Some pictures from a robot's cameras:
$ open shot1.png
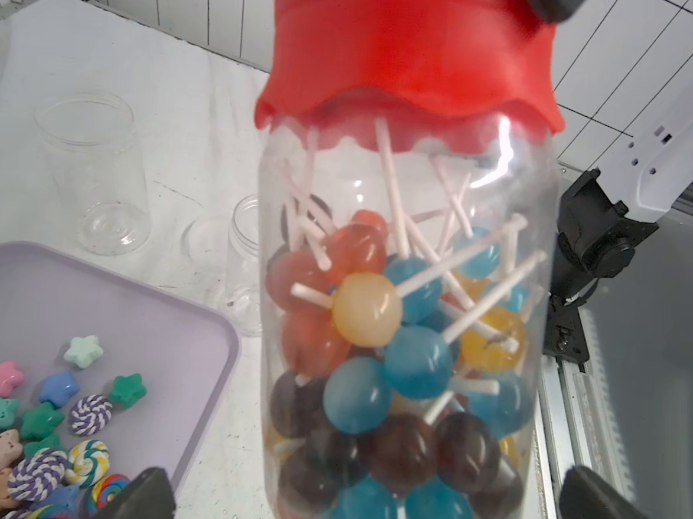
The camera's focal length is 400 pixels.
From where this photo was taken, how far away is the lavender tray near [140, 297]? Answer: The depth is 13.7 inches.
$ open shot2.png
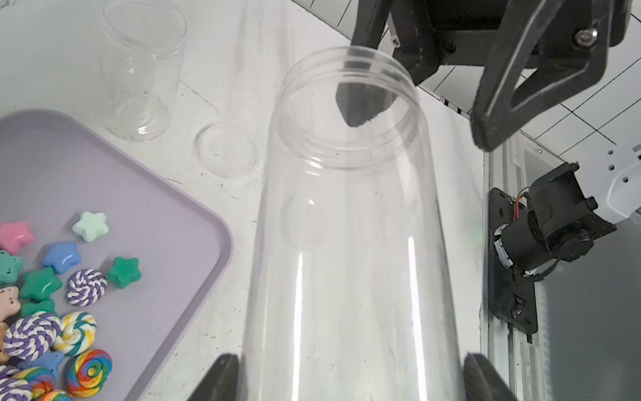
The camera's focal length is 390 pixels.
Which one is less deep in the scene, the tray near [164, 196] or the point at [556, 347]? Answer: the tray near [164, 196]
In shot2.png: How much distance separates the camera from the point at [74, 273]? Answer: Its depth is about 12.3 inches.
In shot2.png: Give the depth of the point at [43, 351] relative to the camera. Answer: The camera is 10.6 inches from the point at [43, 351].
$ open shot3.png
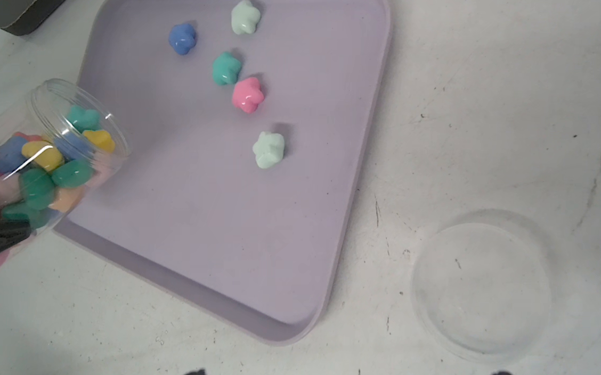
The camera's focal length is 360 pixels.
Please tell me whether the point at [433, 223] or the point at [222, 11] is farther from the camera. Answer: The point at [222, 11] is farther.
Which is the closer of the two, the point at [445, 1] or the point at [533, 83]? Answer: The point at [533, 83], I think.
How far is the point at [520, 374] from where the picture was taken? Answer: Roughly 6.3 inches.
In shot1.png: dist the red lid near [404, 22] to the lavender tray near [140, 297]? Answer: roughly 13.6 inches
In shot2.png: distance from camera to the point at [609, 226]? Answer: I'd say 16.3 inches.
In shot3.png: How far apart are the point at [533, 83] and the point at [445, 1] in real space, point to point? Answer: It's about 2.8 inches.
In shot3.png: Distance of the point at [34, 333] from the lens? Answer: Roughly 14.7 inches from the viewpoint.
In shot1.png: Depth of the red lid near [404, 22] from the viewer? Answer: Maybe 2.6 inches.
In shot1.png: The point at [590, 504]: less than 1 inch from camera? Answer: No
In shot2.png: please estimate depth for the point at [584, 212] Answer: It's 16.2 inches away.
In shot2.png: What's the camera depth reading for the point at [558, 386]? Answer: It's roughly 18.6 inches from the lens.
